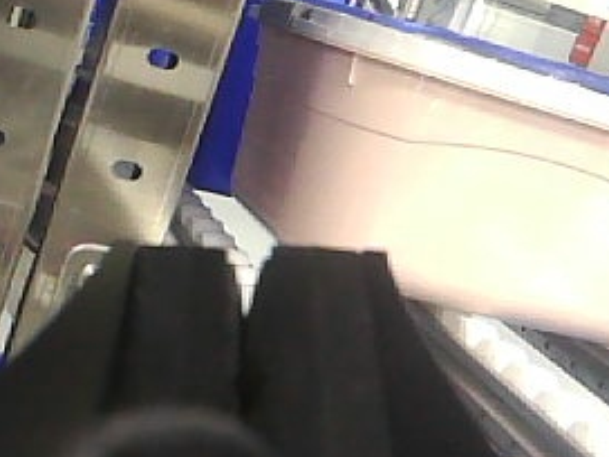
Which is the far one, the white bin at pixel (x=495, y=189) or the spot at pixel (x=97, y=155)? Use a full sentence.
From the camera's viewpoint, the farther of the white bin at pixel (x=495, y=189) and the spot at pixel (x=97, y=155) is the white bin at pixel (x=495, y=189).
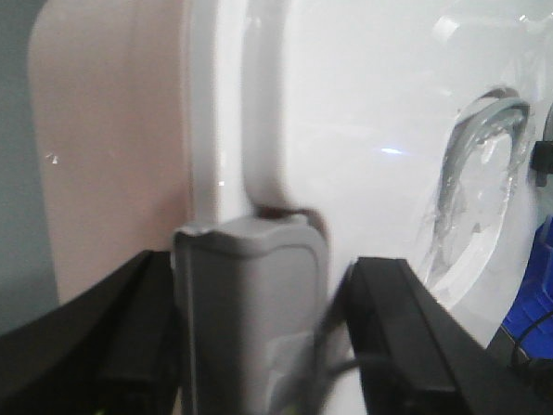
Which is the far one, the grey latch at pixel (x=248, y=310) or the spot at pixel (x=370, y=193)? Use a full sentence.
From the camera's viewpoint, the farther of the grey latch at pixel (x=248, y=310) and the spot at pixel (x=370, y=193) is the spot at pixel (x=370, y=193).
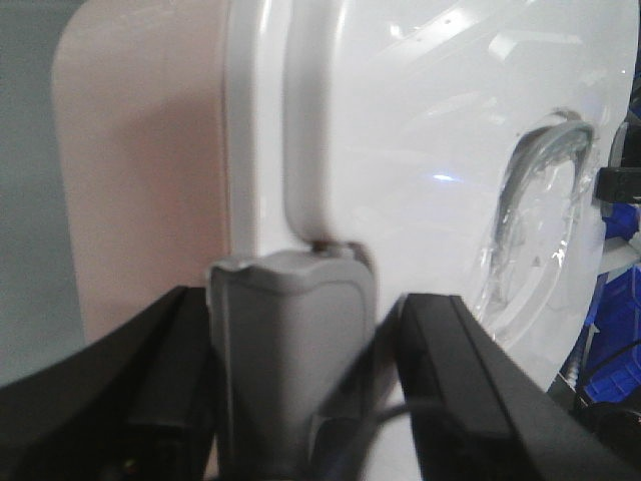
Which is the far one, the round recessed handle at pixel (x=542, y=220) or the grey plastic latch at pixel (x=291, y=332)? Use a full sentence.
From the camera's viewpoint, the farther of the round recessed handle at pixel (x=542, y=220) and the grey plastic latch at pixel (x=291, y=332) is the round recessed handle.
